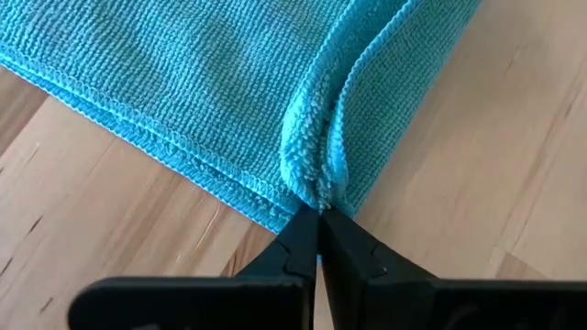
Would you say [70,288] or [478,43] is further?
[478,43]

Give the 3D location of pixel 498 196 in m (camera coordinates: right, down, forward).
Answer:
(0.081, 0.012, 0.118)

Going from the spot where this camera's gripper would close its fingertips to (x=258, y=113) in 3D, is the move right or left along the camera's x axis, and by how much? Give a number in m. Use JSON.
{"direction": "left", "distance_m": 0.024}

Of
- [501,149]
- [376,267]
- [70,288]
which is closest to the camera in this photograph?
[376,267]

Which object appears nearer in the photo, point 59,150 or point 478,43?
point 59,150

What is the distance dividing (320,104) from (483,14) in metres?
0.085

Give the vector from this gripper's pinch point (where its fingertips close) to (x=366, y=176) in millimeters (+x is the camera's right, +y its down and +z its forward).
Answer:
(16, -16, 1)

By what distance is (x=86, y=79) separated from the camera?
10.1 centimetres

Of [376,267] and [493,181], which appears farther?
[493,181]

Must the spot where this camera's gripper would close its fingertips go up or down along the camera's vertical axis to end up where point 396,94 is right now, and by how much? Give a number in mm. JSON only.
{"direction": "up", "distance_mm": 47}

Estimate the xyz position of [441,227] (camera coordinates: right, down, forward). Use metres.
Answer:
(0.056, 0.023, 0.114)

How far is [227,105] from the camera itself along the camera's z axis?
0.107m

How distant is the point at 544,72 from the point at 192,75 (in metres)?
0.145

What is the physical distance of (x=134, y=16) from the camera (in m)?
0.106

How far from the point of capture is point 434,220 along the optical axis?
0.114m

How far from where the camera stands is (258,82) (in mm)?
109

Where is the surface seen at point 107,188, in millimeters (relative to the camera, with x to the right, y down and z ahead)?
(-64, 7, 101)

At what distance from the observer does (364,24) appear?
0.114 meters

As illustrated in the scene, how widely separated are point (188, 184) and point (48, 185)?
1.79 inches

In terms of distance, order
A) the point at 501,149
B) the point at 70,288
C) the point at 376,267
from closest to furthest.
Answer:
the point at 376,267
the point at 70,288
the point at 501,149

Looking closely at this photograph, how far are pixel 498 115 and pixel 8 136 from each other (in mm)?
181

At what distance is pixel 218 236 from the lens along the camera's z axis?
10.4 centimetres

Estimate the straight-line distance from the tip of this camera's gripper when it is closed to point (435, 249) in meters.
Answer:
0.045

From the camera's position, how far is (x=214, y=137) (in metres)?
0.106

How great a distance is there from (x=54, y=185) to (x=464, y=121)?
153 millimetres

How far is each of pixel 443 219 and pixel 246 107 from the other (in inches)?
3.40

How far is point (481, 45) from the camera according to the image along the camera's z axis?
0.123 metres
